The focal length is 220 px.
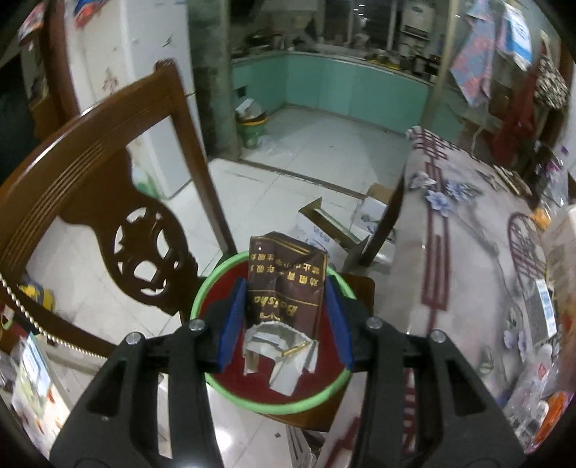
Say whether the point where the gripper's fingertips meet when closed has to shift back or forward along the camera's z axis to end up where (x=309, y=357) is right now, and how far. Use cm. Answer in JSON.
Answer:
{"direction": "back", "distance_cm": 2.5}

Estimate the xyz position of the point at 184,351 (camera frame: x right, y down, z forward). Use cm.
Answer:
(-3.5, 4.3, 6.1)

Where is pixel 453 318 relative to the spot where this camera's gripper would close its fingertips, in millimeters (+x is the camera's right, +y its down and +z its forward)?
(206, 80, 69)

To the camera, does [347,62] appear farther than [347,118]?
No

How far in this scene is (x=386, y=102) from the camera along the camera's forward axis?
2.015 metres

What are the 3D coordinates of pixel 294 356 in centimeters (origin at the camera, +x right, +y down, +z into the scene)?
(0.4, 7.0, 10.4)

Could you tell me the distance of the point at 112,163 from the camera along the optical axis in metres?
0.225

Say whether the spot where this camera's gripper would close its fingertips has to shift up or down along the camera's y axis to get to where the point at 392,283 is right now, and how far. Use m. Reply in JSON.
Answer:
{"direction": "down", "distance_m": 0.041}

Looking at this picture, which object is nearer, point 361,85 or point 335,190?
point 335,190

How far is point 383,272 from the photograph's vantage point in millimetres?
1065

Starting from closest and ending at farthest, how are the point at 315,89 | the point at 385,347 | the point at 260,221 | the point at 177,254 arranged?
1. the point at 385,347
2. the point at 177,254
3. the point at 260,221
4. the point at 315,89

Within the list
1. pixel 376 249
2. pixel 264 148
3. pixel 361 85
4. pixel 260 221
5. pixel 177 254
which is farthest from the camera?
pixel 361 85

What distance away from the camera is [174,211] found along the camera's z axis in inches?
53.06

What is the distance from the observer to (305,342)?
0.104 meters

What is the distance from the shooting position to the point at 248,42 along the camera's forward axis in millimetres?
1828

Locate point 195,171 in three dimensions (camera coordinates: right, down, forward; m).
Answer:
(-0.175, -0.103, 0.389)

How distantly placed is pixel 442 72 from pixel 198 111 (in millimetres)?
1652

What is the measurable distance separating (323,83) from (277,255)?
8.826 feet

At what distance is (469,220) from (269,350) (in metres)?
0.413

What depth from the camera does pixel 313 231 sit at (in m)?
1.059

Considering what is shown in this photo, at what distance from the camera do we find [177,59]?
93.6 cm

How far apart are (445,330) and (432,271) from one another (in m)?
0.083

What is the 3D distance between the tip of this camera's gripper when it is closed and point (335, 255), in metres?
0.922

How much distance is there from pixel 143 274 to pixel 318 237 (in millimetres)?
923

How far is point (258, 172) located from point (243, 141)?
0.380 metres

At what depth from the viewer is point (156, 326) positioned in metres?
0.852
